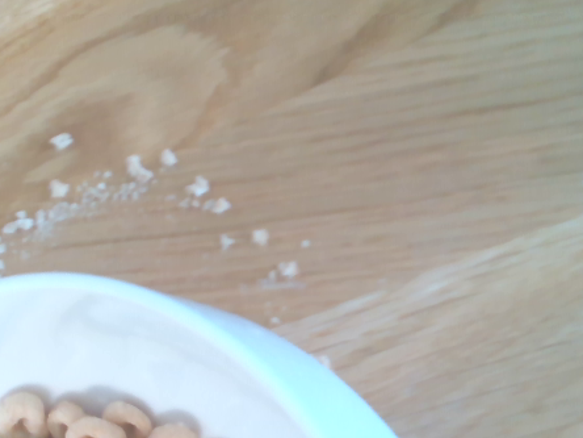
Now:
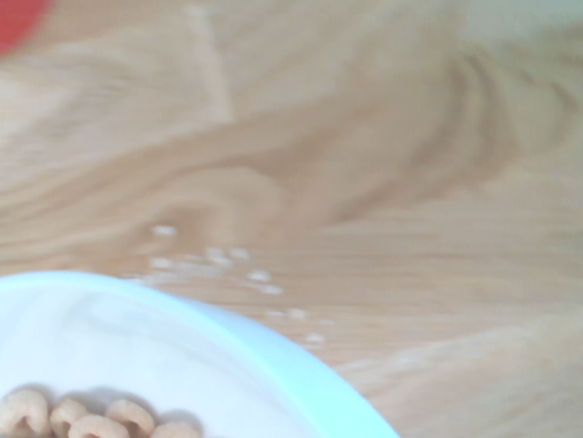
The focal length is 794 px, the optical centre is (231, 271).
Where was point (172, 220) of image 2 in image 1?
[74, 124]
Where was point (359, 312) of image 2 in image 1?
[354, 222]
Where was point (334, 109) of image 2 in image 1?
out of view
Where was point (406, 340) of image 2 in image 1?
[430, 255]
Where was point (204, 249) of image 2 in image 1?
[123, 160]
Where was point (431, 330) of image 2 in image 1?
[468, 236]
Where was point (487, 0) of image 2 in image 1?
out of view
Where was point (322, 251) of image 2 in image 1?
[290, 137]
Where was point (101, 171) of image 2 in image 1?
out of view
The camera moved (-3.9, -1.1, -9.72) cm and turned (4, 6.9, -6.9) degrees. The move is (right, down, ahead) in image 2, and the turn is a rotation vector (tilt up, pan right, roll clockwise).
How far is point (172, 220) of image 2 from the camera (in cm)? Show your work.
Same point in image 1: (74, 124)
Lens distortion: small
With the camera's turn undone = (74, 124) rotated by (-4, -6.9, 6.9) degrees = (-10, 153)
Parallax in x = -10 - 172 = -182 px
Pixels from centre = -10 - 231 = -241 px
Depth = (focal length × move right - pixels from centre × move ahead) / parallax = (794 × (-3.9) - (-241) × (-9.72)) / (-182) = (-3096.6 - 2342.52) / (-182) = -5439.12 / (-182) = 29.9 cm
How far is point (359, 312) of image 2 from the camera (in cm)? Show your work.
Same point in image 1: (354, 222)
Lens distortion: small
With the camera's turn undone = (354, 222) rotated by (-4, -6.9, 6.9) degrees = (259, 287)
Parallax in x = 259 - 359 = -100 px
Pixels from centre = 259 - 231 = 28 px
Depth = (focal length × move right - pixels from centre × move ahead) / parallax = (794 × (-3.9) - 28 × (-9.72)) / (-100) = (-3096.6 - (-272.16)) / (-100) = -2824.44 / (-100) = 28.2 cm
